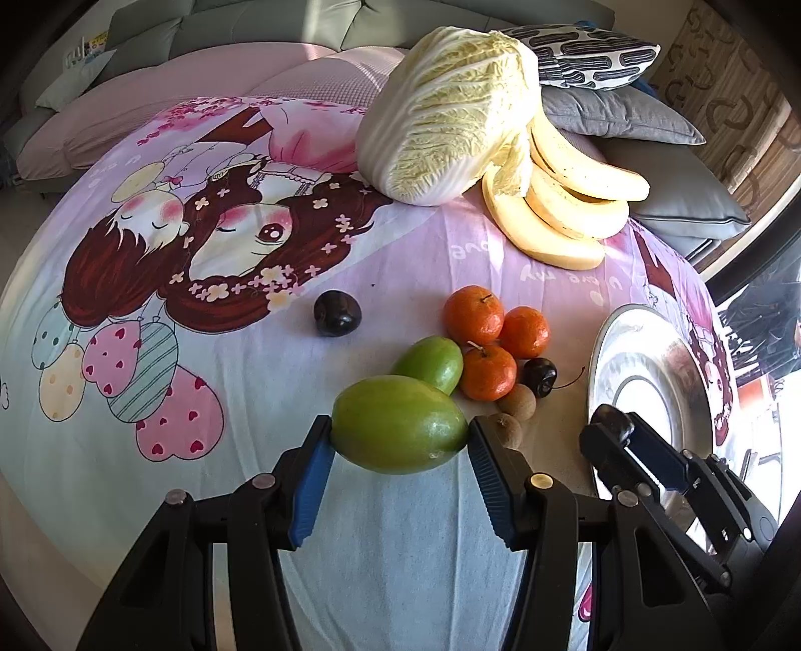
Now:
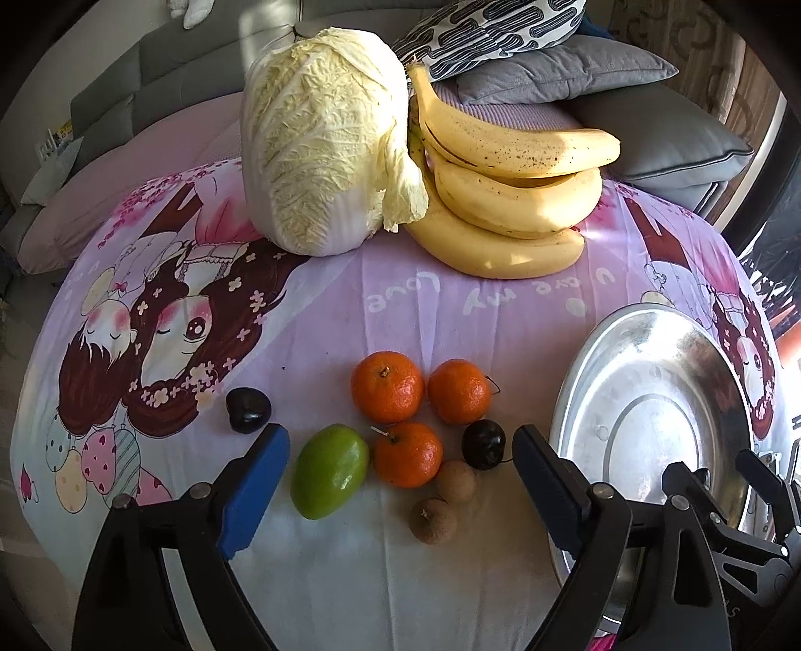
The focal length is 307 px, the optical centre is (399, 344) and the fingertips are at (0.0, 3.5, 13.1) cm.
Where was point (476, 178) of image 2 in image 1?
[551, 181]
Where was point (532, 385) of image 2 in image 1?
[569, 345]
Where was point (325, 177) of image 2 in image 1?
[466, 139]
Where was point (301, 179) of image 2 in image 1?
[446, 133]
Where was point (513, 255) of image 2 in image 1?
[560, 247]
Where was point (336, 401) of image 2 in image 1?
[424, 320]
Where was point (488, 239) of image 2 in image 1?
[545, 229]
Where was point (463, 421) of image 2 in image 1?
[528, 355]
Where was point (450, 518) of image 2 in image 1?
[519, 428]
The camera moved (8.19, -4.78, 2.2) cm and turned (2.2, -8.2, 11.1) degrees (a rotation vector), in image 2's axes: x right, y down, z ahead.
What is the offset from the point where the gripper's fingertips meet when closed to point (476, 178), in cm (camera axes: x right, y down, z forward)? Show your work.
Same point in image 1: (551, 181)
Lens distortion: too large to triangulate
Depth by eye ≈ 18.1 cm
Right of the camera ≈ 5.2 cm
Down from the camera ≈ -11.2 cm
From the fingertips = (right, down, depth) − fingertips = (5.2, -11.2, 18.1) − (0.0, 3.5, 13.1) = (5.2, -14.7, 5.0) cm
Would the fingertips close on that exact spot? no
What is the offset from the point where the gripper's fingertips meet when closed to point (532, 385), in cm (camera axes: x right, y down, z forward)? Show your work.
Same point in image 1: (569, 345)
Lens distortion: too large to triangulate
Depth by eye ≈ 18.3 cm
Right of the camera ≈ 8.6 cm
Down from the camera ≈ 2.7 cm
From the fingertips = (right, down, depth) − fingertips = (8.6, 2.7, 18.3) − (0.0, 3.5, 13.1) = (8.6, -0.8, 5.2) cm
Would the fingertips close on that exact spot? no
